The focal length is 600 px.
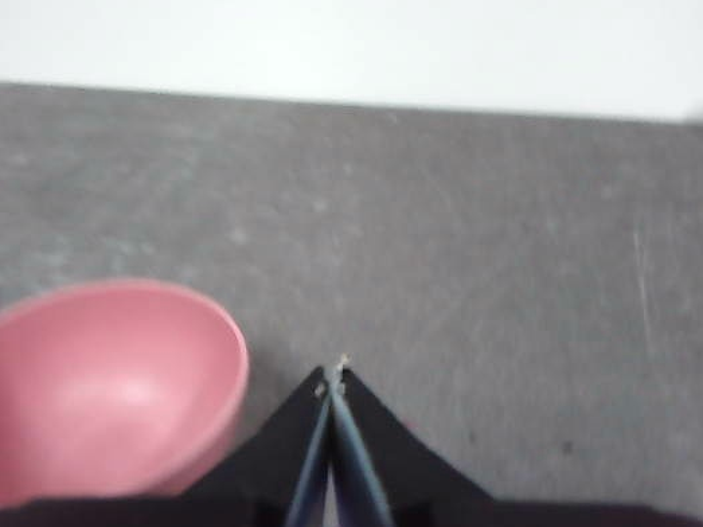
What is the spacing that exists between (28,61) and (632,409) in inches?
32.46

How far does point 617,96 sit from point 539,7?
152mm

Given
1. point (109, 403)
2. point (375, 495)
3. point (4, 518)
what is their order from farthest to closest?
point (109, 403) > point (375, 495) > point (4, 518)

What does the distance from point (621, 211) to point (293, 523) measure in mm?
561

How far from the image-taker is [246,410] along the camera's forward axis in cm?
36.7

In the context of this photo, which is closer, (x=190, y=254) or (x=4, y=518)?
(x=4, y=518)

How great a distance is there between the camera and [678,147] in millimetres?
698

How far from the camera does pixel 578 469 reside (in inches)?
13.35

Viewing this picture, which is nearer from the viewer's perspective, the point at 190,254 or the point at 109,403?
the point at 109,403

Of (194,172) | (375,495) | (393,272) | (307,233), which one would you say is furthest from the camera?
(194,172)

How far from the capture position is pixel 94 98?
2.545 ft

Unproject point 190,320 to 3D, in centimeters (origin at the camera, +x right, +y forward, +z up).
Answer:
(-9.2, 34.4, -3.3)

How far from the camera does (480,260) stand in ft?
1.647

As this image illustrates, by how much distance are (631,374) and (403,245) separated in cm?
20.0

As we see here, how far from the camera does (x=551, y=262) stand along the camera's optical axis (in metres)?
0.501

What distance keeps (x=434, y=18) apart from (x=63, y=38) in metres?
0.478

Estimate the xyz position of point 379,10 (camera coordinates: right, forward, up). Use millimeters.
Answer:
(34, 731, 304)

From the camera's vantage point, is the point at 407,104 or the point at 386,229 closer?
the point at 386,229

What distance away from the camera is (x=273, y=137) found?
69.1cm

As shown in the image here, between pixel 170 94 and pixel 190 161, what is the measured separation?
0.681ft

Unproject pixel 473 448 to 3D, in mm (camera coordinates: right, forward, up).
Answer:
(70, 348, -105)

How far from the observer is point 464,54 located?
75.2 cm

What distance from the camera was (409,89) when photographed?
0.784 metres
